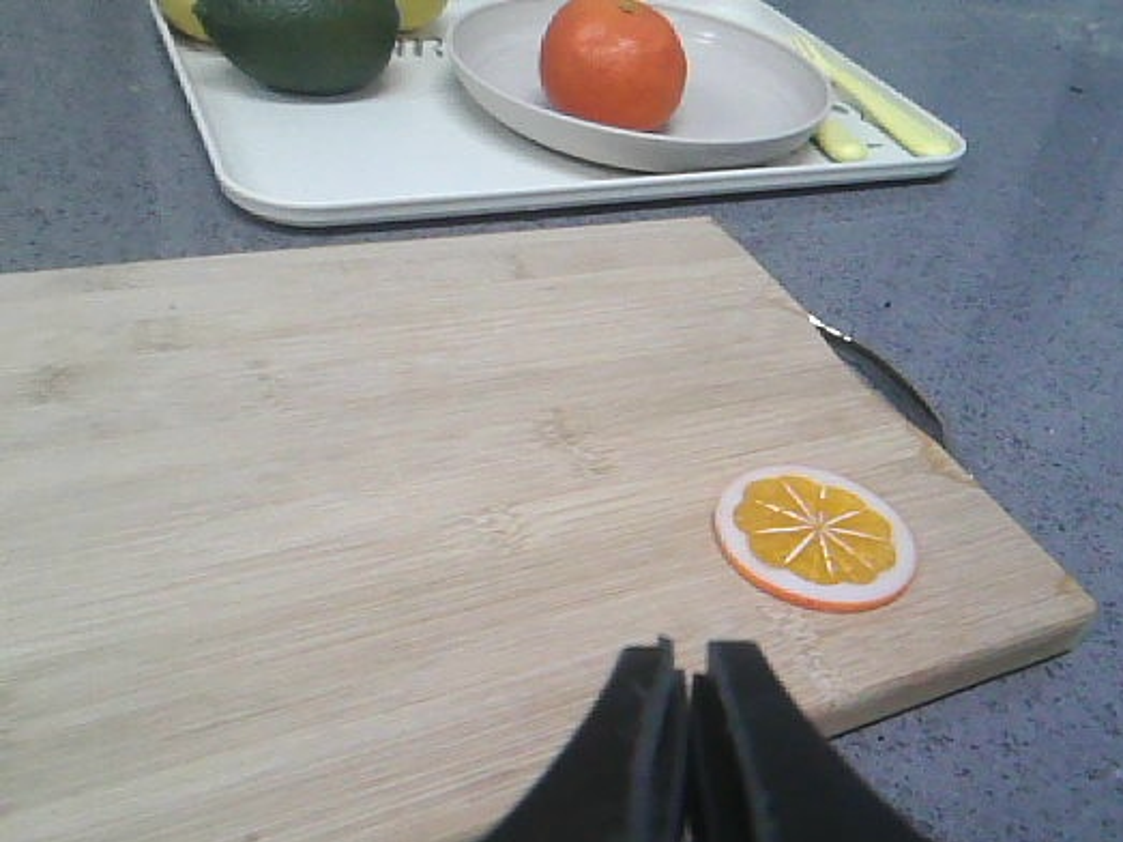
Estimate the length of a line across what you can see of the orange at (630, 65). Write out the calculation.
Actual size ≈ 6.9 cm
Edges: (540, 65), (686, 65)
Apparent size = 686 - 540 = 146 px
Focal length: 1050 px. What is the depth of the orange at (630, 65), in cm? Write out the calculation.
Distance from the camera = focal length · actual size / apparent size = 1050 · 6.9 / 146 = 49.6 cm
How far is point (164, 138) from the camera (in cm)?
45.7
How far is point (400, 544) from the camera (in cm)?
27.6
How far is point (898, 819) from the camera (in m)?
0.082
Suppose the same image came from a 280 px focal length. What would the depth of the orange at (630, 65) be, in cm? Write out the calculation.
Distance from the camera = focal length · actual size / apparent size = 280 · 6.9 / 146 = 13.2 cm
